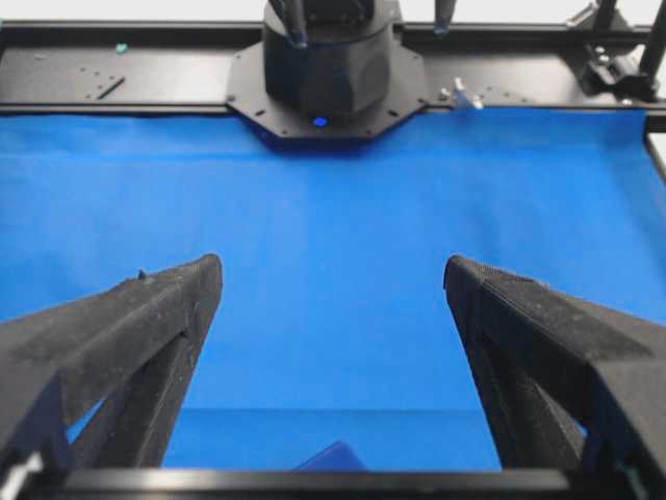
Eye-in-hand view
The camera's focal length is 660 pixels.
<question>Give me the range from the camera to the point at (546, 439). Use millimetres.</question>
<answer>about 125 millimetres</answer>
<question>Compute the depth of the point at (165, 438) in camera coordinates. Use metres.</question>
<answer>about 0.133 metres</answer>
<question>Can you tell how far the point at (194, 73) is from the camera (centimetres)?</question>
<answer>about 72.8 centimetres</answer>
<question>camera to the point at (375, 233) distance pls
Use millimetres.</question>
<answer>about 552 millimetres</answer>
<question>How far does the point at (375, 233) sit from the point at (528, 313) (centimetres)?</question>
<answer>about 43.8 centimetres</answer>
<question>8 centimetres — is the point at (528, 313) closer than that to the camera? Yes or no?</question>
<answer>no</answer>
